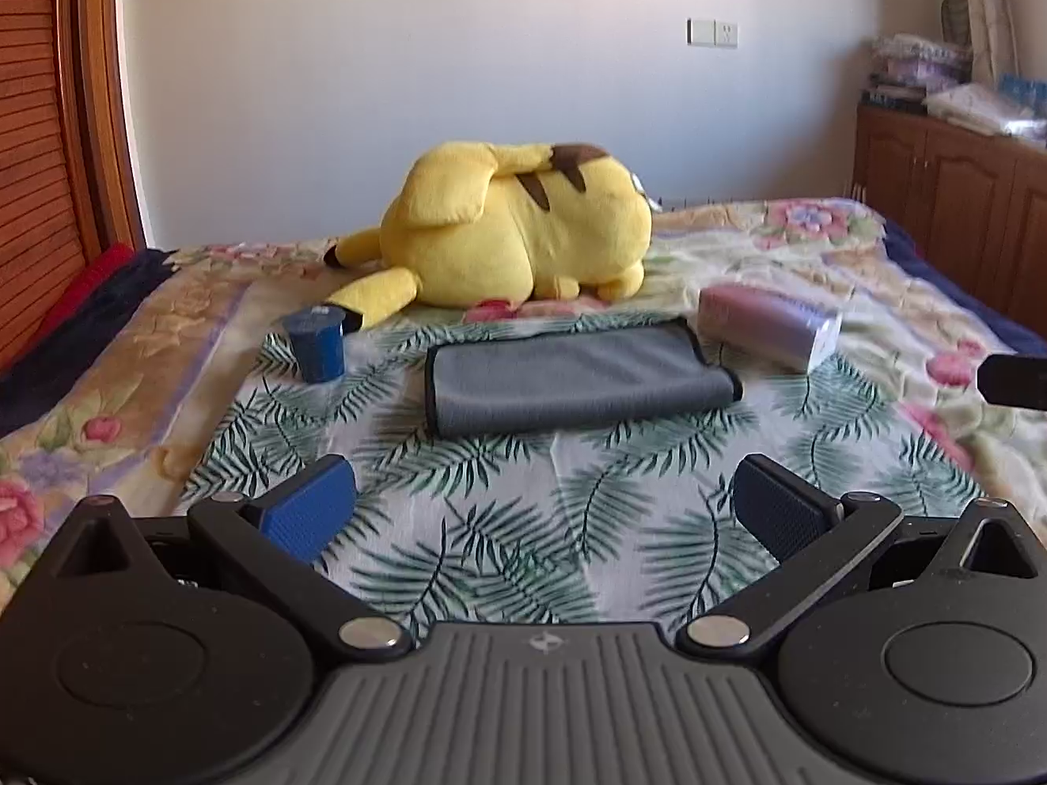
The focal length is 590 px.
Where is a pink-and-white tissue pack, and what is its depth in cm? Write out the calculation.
Location: (770, 326)
Endpoints: (755, 357), (778, 292)
Size in pixels = √((778 − 755)² + (357 − 292)²) = 69 px
True size ≈ 7.5 cm
Distance from the camera = focal length × true size ÷ size in pixels = 590 × 7.5 ÷ 69 = 64.1 cm
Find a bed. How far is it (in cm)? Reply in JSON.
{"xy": [69, 409], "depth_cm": 46.4}
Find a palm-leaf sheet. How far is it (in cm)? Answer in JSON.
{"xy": [512, 533], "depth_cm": 39.5}
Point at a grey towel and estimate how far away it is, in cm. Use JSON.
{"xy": [576, 381], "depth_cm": 56.2}
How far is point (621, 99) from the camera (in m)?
1.689
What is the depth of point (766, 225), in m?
1.072
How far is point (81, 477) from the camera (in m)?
0.398
